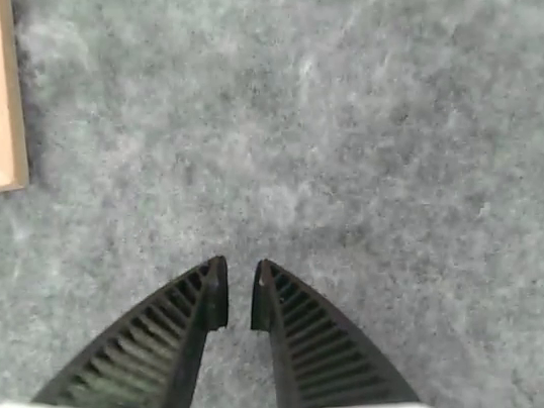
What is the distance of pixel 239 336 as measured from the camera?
13.6 centimetres

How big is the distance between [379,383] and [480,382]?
72 millimetres

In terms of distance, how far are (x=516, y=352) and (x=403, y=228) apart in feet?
0.17

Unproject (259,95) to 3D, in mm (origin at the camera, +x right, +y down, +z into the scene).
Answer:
(-4, -34, 143)

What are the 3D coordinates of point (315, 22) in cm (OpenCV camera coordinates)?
(1.4, -5.8, 14.7)

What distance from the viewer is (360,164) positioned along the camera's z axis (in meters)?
0.14

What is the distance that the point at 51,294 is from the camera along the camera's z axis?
13.2 cm

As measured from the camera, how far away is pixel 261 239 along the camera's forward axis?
139 millimetres

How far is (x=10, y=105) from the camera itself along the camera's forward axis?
127 millimetres

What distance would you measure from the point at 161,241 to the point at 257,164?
0.123 ft

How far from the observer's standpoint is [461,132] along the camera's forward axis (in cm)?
14.8

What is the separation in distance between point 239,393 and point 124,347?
0.179 ft

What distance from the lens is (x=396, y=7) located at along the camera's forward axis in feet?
0.49

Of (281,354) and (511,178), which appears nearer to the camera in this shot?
(281,354)

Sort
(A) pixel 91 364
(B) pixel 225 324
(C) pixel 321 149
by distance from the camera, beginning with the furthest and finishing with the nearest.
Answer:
(C) pixel 321 149 → (B) pixel 225 324 → (A) pixel 91 364

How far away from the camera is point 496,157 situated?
0.488ft

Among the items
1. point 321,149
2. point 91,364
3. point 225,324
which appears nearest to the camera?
point 91,364

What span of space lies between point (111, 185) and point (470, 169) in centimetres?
11.2

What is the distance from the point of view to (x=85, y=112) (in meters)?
0.14

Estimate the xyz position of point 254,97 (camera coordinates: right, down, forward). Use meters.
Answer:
(-0.006, -0.034, 0.143)

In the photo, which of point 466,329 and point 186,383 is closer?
point 186,383

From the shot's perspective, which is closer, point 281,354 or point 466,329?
point 281,354
